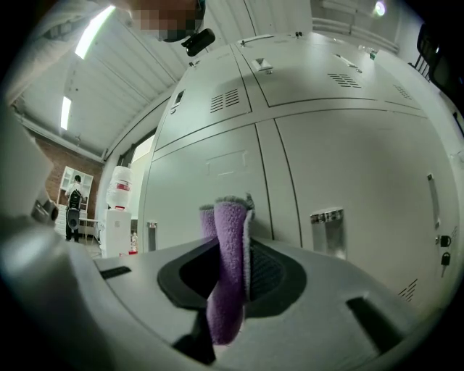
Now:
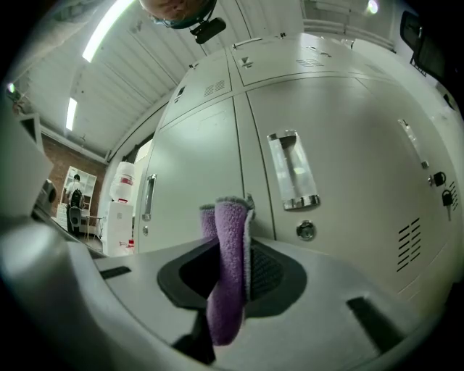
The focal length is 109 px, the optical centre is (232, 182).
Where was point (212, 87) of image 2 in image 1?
[220, 98]
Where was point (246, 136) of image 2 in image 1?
[281, 207]
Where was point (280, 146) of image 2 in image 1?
[323, 229]
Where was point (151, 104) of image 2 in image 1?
[149, 102]
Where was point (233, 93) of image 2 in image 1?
[254, 118]
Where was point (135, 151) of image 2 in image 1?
[132, 150]
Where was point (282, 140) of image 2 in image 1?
[326, 222]
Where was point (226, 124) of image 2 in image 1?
[250, 177]
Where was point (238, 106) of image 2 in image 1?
[265, 144]
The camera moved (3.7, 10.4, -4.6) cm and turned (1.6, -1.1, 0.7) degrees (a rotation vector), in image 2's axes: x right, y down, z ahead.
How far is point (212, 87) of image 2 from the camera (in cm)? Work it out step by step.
In image 1: (220, 98)
Lens distortion: too large to triangulate
Depth by eye ≈ 26.8 cm
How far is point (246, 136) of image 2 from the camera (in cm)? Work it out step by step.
In image 1: (281, 207)
Lens distortion: small
Corrected for the turn = (281, 207) rotated by (-1.6, 1.1, -0.7) degrees = (284, 210)
Shift in y = 210 − 136 = 74 px
Pixels from centre = 210 − 182 = 28 px
Depth = (focal length × move down − pixels from centre × move ahead) ÷ shift = (109 × 10.4 − 28 × (-4.6)) ÷ 74 = (1133.6 − (-128.8)) ÷ 74 = 1262.4 ÷ 74 = 17.1 cm
